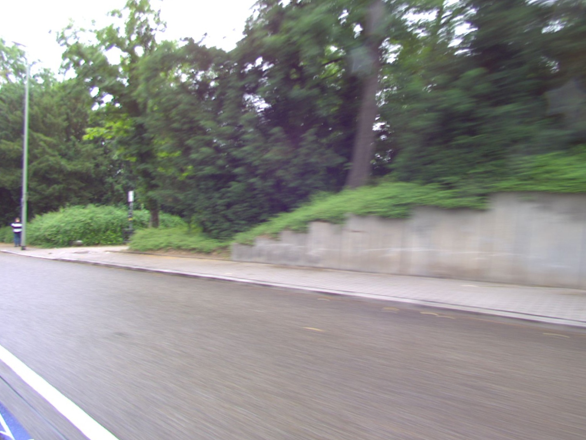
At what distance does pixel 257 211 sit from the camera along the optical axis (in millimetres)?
12109

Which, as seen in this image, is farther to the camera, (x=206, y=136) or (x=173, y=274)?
(x=206, y=136)

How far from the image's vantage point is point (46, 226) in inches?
843

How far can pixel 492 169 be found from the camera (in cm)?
720

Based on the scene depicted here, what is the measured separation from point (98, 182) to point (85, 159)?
137 inches

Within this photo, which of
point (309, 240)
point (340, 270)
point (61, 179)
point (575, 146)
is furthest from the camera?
point (61, 179)

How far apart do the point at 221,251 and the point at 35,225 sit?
16435mm

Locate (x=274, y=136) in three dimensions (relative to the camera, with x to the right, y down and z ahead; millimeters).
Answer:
(-544, -2352, 11271)

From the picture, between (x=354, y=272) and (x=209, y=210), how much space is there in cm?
650

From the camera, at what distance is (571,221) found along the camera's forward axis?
634cm

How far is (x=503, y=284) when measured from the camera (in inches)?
273

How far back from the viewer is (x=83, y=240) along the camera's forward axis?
22.0 meters

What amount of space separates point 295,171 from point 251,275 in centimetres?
339

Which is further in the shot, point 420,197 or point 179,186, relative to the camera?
point 179,186

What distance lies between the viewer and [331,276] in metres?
8.69

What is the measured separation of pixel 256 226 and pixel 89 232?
14488 mm

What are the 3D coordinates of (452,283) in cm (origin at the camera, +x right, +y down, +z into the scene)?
(310, 118, 745)

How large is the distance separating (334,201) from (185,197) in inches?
266

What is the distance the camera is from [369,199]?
9.05 metres

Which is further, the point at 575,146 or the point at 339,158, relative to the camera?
the point at 339,158

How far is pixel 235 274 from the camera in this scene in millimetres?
9105

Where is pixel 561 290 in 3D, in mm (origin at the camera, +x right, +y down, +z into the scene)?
(4387, 1123, 6253)

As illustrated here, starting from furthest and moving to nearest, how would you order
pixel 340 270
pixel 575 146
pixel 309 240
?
pixel 309 240 > pixel 340 270 > pixel 575 146
